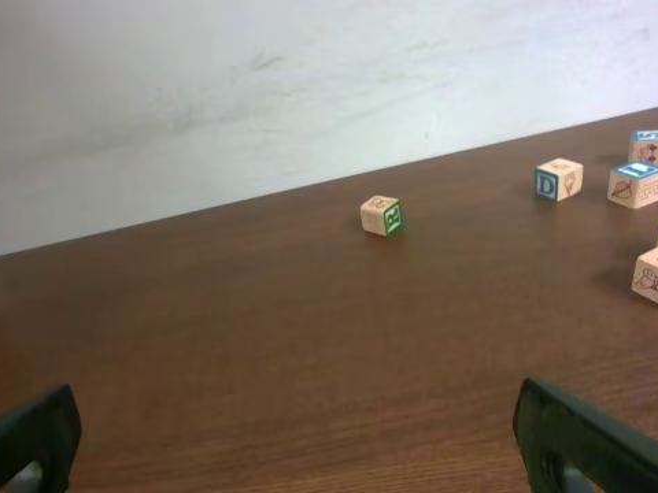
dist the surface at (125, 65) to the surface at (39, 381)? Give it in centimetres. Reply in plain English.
The real-world distance between the surface at (125, 65) and the surface at (39, 381) is approximately 37.2 cm.
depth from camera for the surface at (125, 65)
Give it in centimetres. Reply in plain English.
The surface at (125, 65) appears at a camera distance of 52.4 cm.
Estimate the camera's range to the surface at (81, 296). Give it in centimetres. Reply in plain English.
The range from the camera to the surface at (81, 296) is 48.7 cm.
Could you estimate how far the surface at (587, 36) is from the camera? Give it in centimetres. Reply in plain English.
Looking through the camera, the surface at (587, 36) is about 55.1 cm away.
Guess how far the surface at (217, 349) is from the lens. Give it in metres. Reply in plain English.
The surface at (217, 349) is at a depth of 0.368 m.
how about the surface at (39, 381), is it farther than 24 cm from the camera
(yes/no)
Yes
